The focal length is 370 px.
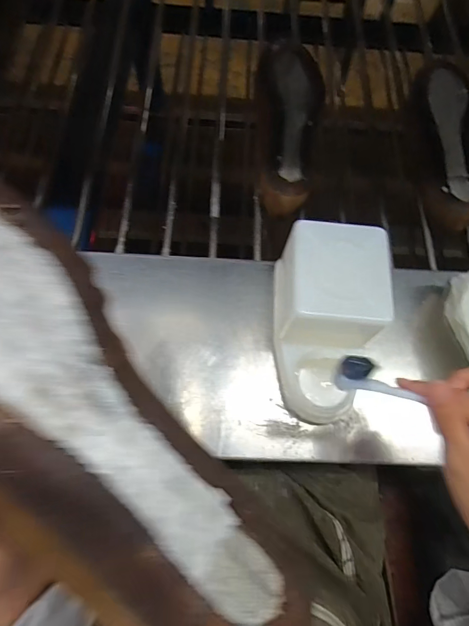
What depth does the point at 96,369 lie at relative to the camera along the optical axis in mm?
156

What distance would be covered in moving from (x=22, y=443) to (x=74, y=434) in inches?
0.67

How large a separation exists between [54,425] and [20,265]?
0.072m

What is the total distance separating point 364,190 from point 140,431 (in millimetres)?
526

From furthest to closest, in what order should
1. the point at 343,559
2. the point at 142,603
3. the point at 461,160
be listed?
1. the point at 461,160
2. the point at 343,559
3. the point at 142,603

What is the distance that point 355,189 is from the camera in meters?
0.563

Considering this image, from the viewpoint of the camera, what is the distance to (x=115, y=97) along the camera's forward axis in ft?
2.679

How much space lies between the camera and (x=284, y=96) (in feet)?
1.774

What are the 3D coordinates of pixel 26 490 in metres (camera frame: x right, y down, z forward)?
(-0.069, 0.059, 0.124)

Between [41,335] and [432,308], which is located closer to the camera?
[41,335]

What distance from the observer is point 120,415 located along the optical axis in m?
0.153

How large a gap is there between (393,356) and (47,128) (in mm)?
899

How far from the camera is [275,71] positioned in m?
0.557

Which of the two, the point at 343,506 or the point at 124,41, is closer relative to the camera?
the point at 343,506

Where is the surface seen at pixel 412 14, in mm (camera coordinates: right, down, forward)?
(354, -595, 743)

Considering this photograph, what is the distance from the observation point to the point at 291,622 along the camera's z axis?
5.84 inches

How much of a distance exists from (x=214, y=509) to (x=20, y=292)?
12.1 cm

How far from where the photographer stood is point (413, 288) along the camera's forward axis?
0.496 m

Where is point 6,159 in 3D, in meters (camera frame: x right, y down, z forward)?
(-0.535, -0.360, 0.876)

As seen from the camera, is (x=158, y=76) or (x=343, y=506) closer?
(x=343, y=506)

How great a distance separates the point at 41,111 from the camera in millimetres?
854

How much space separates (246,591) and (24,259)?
16.6cm

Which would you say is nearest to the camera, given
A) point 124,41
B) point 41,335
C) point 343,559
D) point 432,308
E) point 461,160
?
point 41,335
